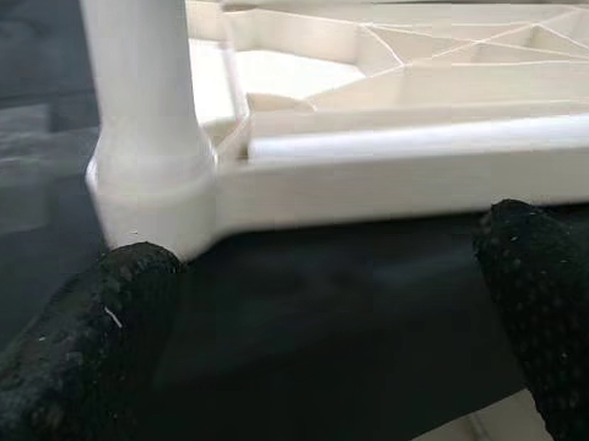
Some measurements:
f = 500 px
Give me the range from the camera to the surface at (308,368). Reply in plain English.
From where the picture was taken, the surface at (308,368) is about 21.2 centimeters away.
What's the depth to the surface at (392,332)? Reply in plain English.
The camera is separated from the surface at (392,332) by 22.2 centimeters.
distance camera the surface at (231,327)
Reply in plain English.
The camera sees the surface at (231,327) at a depth of 20.0 centimeters.
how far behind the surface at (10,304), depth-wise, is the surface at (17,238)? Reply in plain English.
The additional distance from the camera to the surface at (17,238), beyond the surface at (10,304), is 3.4 centimeters.
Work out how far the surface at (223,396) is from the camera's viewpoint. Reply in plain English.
As far as I can tell, the surface at (223,396) is 20.0 centimeters from the camera.
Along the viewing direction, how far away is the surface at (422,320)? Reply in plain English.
The camera sees the surface at (422,320) at a depth of 22.7 centimeters.
